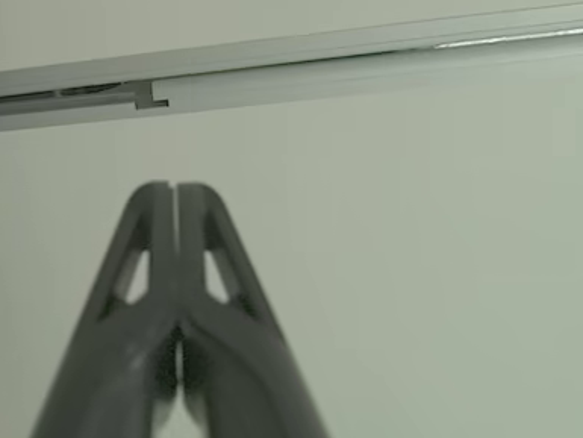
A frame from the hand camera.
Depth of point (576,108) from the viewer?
85.3 centimeters.
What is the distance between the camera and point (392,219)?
90.4 centimeters.
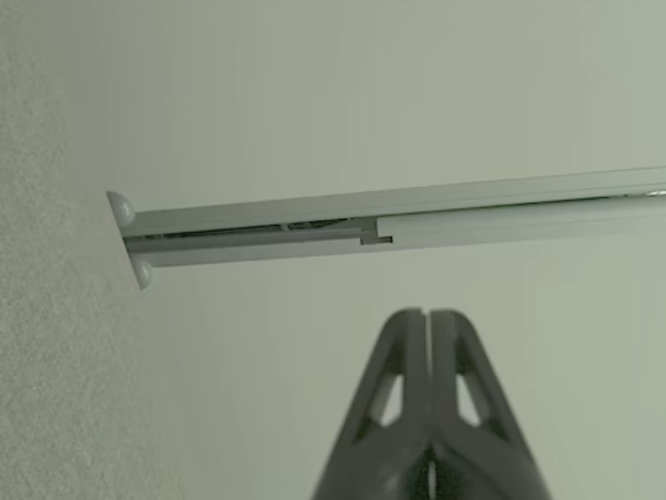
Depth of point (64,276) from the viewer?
34.4 centimeters.
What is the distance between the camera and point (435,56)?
68.1 centimeters.
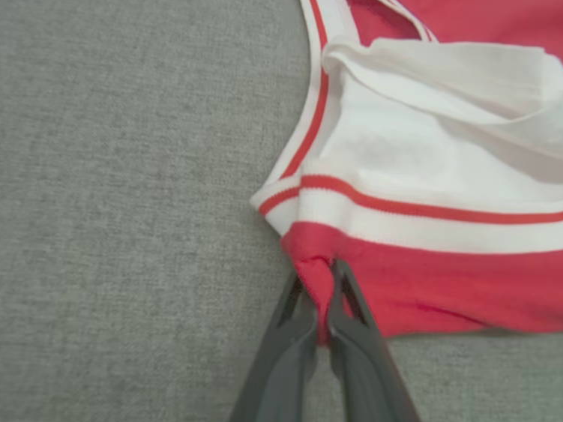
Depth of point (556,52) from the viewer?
18.6 centimeters.
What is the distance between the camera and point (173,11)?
17.1 centimeters.
